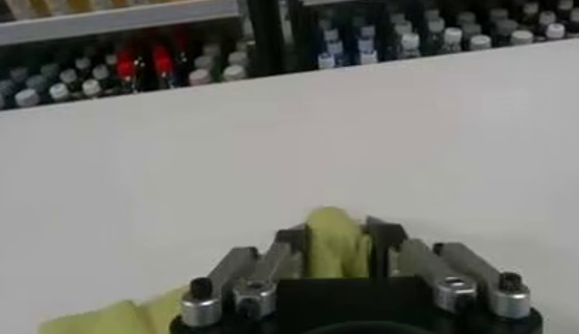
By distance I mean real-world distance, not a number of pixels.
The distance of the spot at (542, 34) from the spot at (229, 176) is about 82.6 cm.
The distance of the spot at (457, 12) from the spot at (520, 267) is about 90.5 cm.
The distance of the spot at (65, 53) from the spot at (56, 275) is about 101.5 cm.
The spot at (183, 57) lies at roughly 98.3 cm from the camera.
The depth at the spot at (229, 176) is 28.3 cm.
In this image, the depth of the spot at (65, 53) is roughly 111.9 cm.
